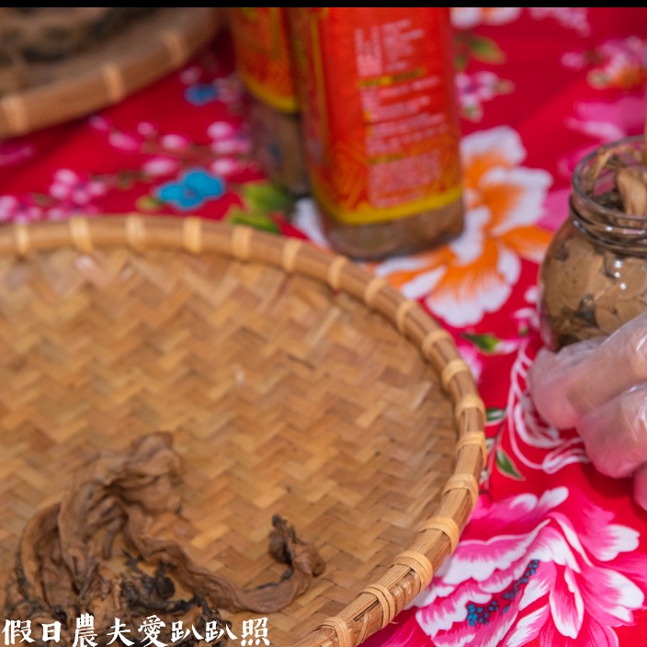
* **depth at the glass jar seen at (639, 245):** 771 mm.
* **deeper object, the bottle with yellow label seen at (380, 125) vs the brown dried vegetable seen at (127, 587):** The bottle with yellow label.
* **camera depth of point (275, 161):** 1048 mm.
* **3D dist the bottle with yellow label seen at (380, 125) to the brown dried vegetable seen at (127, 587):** 299 mm.
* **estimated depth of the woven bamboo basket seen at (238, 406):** 885 mm.
